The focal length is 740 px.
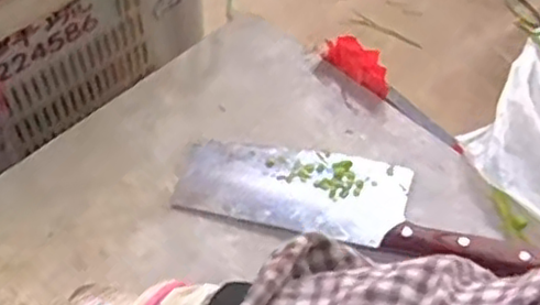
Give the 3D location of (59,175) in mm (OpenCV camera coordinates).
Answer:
(-169, 19, 601)

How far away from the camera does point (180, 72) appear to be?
0.671 meters

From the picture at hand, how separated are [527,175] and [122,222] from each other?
0.315 metres

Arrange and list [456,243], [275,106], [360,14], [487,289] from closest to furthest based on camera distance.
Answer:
[487,289] → [456,243] → [275,106] → [360,14]

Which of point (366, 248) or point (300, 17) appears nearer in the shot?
point (366, 248)

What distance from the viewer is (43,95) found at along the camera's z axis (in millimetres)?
781

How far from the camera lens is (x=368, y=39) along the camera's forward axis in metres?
1.122

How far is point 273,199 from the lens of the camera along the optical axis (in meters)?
0.580

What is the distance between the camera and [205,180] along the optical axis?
59.5 cm

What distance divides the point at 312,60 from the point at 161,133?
156mm

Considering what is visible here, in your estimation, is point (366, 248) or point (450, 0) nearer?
point (366, 248)

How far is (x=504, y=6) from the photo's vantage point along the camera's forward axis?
3.905 ft

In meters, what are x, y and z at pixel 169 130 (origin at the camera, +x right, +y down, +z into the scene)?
(-0.086, -0.019, 0.638)

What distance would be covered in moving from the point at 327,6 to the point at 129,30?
0.452 meters

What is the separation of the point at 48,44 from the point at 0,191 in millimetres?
200

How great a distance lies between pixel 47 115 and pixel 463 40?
0.710 meters

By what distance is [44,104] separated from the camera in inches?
31.24

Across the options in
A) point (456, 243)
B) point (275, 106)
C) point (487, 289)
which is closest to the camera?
point (487, 289)

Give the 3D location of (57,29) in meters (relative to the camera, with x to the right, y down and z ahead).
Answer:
(-0.208, -0.121, 0.733)

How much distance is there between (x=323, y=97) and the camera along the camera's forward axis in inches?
25.92

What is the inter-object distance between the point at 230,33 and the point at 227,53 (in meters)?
0.024

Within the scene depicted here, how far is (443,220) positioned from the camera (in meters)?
0.588
